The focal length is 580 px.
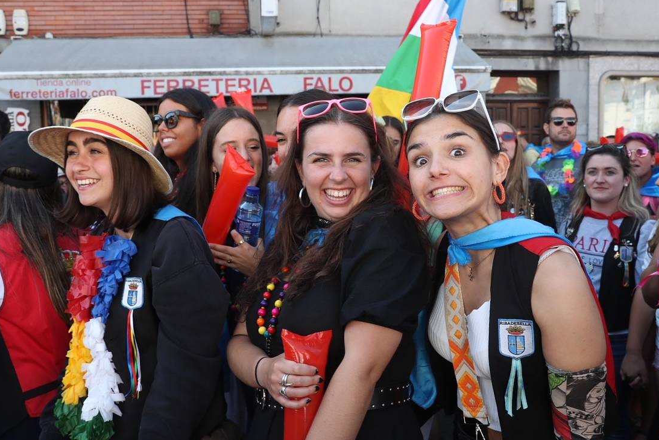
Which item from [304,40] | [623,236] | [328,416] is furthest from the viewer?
[304,40]

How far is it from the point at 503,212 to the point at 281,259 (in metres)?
0.79

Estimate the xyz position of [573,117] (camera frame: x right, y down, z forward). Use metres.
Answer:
(2.63, -1.10, 6.26)

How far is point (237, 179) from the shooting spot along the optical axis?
8.10 ft

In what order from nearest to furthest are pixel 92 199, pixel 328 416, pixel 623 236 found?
pixel 328 416
pixel 92 199
pixel 623 236

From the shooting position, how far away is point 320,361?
1.72m

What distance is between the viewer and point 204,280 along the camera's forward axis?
184 centimetres

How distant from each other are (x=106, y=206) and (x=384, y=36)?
792 cm

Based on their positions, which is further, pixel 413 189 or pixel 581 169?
pixel 581 169

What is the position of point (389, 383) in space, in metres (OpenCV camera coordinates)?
(0.18, 0.51, 1.80)

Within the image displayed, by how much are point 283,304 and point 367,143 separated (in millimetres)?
631

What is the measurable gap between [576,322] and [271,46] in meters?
7.96

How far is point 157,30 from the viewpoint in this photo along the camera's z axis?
8902 millimetres

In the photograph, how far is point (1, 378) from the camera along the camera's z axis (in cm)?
223

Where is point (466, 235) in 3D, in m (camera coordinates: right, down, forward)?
(0.44, 0.05, 1.85)

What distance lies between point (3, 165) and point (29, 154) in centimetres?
11

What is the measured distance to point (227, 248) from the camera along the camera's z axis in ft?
8.40

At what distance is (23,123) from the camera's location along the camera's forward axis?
8417mm

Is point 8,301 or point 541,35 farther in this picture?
point 541,35

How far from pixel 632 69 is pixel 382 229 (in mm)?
10020

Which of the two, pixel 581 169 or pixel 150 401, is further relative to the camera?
pixel 581 169

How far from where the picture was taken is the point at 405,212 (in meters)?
1.86

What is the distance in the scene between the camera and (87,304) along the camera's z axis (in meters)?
2.02
